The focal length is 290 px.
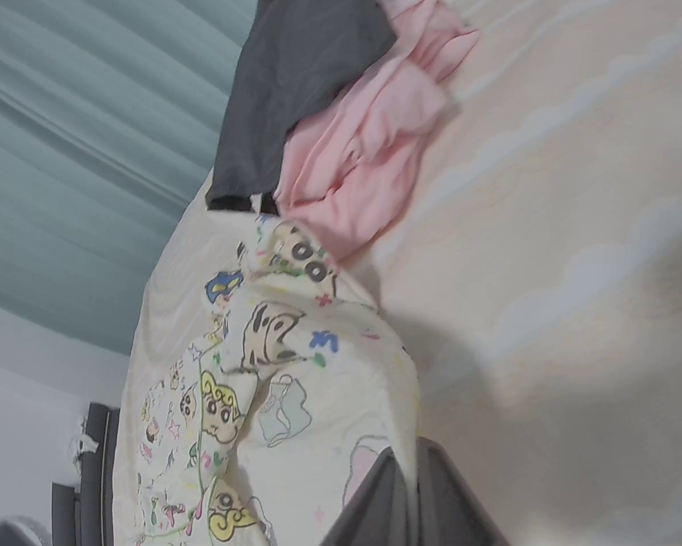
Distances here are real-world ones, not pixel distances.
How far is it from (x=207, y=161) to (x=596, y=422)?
5.315 feet

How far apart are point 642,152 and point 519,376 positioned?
100mm

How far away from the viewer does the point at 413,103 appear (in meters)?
0.152

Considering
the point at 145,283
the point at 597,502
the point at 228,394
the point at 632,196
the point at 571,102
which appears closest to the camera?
the point at 597,502

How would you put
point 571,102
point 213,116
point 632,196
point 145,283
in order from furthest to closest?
point 145,283 → point 213,116 → point 571,102 → point 632,196

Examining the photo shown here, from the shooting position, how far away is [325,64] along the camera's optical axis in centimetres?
16.3

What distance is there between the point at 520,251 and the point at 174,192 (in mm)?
1693

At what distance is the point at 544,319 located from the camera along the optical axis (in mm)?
81

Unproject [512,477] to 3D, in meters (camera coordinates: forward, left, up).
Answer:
(0.068, -0.051, -0.064)

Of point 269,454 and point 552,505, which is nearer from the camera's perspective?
point 552,505

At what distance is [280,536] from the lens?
126 millimetres

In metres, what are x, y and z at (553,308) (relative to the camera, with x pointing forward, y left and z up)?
(0.081, -0.070, -0.011)

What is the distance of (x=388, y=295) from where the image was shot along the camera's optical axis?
0.140m

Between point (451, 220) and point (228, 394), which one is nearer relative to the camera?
point (451, 220)

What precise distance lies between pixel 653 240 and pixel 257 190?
0.656 ft

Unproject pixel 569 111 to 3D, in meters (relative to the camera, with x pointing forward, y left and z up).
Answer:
(0.102, -0.103, 0.080)

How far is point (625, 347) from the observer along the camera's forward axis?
5.9 cm

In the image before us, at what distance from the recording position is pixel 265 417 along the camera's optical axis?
0.543 feet

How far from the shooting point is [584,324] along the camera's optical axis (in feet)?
0.232

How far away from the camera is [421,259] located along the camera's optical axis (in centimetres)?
13.4

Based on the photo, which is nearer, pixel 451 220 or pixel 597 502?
pixel 597 502

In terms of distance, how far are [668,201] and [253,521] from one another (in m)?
0.254

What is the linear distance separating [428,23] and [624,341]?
0.252 meters
